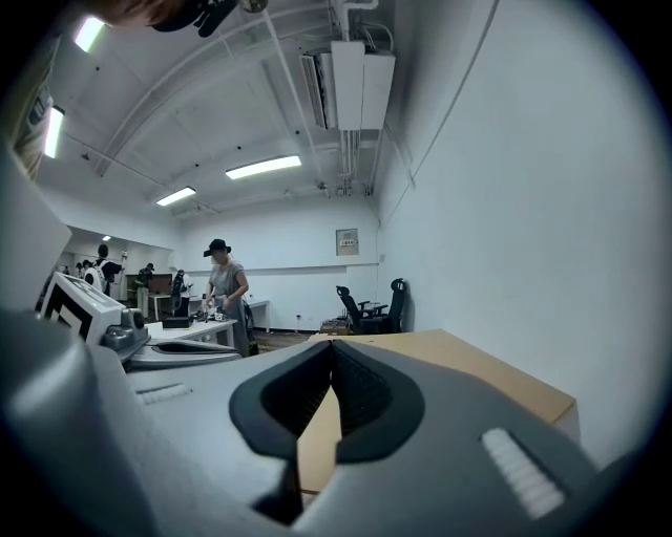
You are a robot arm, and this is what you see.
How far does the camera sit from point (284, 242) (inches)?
Roughly 130.9 inches from the viewpoint.
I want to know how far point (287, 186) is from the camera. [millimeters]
Looks like 2973 millimeters.
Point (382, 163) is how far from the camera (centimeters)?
214.6 centimeters.
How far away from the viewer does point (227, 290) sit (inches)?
About 60.0 inches from the camera.
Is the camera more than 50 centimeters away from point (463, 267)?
yes
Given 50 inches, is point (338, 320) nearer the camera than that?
no
